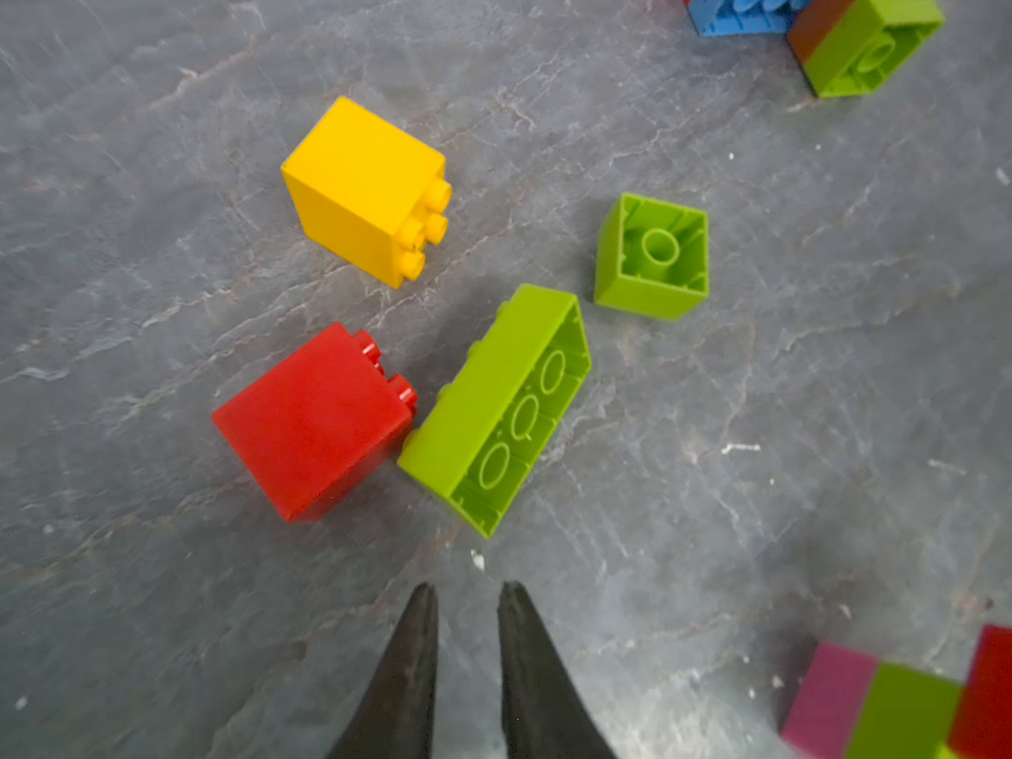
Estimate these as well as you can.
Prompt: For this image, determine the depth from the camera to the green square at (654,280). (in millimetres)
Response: 148 mm

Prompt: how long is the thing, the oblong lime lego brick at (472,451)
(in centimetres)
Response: 6.4 cm

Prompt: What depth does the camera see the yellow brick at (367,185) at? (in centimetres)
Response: 12.7 cm

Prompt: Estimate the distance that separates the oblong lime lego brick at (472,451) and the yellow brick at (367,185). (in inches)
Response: 3.2 in

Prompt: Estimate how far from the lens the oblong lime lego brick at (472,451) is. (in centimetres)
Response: 10.5 cm

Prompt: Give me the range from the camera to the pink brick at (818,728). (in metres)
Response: 0.121 m

